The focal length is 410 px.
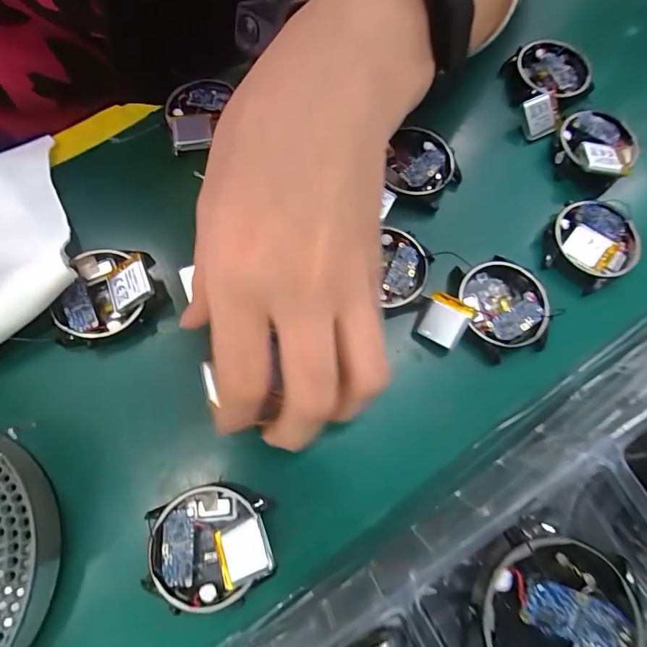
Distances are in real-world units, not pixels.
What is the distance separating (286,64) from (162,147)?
0.122 metres

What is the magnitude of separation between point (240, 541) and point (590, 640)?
0.117 meters

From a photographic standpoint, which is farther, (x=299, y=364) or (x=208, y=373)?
(x=208, y=373)

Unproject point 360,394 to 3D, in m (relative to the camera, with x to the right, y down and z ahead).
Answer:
(0.013, 0.025, 0.147)

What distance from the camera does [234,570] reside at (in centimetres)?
16.0

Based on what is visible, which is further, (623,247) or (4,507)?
(623,247)

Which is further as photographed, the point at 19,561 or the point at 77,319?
the point at 77,319

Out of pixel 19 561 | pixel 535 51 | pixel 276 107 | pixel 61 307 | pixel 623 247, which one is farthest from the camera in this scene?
pixel 535 51

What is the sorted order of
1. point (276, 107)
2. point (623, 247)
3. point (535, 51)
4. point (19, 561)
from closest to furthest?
point (276, 107) < point (19, 561) < point (623, 247) < point (535, 51)

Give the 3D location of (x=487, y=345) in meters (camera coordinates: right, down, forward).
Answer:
(0.079, 0.011, 0.197)

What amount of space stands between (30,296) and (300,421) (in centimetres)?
13.3

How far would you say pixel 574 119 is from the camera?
0.240 m

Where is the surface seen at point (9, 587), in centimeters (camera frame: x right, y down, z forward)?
(-12.1, 10.2, 15.8)

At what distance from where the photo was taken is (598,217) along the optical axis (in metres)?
0.222

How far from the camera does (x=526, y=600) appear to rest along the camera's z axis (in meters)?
0.112

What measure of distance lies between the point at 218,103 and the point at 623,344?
0.244 meters

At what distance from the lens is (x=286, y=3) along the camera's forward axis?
0.550 feet

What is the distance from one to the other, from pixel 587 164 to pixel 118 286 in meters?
0.255

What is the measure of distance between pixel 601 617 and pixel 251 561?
11.4 centimetres

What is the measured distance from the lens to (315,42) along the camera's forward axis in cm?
14.1

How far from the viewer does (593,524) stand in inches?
5.13

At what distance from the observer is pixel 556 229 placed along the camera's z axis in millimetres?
219

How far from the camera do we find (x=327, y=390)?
0.143 meters
